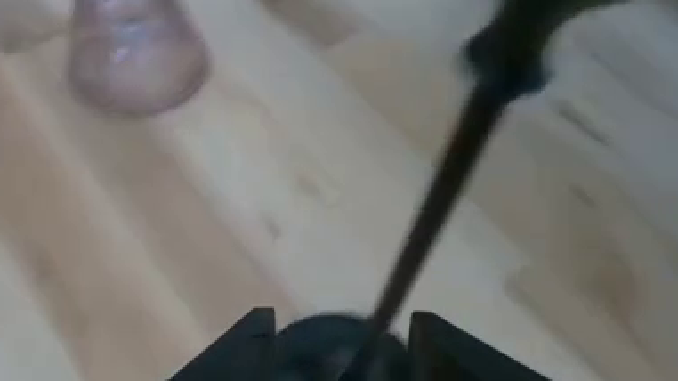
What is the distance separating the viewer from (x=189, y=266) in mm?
228

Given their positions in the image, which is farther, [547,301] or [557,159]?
[557,159]

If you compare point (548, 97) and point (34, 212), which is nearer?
point (34, 212)

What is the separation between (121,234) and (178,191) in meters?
0.031

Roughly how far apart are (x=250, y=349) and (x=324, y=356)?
12.3 centimetres

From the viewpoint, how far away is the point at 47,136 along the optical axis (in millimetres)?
256

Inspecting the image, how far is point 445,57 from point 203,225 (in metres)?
0.159

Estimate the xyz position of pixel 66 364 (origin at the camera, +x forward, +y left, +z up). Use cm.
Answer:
(19.9, 9.9, -6.3)

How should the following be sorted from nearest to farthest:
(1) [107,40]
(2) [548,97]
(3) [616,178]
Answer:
(1) [107,40] → (3) [616,178] → (2) [548,97]

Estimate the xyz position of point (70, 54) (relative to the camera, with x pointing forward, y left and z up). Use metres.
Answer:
(0.273, 0.129, 0.065)

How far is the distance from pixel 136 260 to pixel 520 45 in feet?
0.627

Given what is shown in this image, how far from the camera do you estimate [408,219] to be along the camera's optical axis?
254mm

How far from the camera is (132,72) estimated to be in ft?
0.851

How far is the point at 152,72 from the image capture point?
0.263m

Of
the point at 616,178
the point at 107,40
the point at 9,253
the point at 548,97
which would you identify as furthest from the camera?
the point at 548,97

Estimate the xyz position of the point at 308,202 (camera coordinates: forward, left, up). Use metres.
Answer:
(0.253, 0.014, -0.005)

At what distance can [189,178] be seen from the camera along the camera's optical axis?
25.2 cm

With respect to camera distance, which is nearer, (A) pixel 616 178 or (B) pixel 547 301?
(B) pixel 547 301

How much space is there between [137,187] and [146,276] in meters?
0.044

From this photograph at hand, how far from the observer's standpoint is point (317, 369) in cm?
19.7

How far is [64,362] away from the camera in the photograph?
199 mm

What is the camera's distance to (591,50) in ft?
1.093
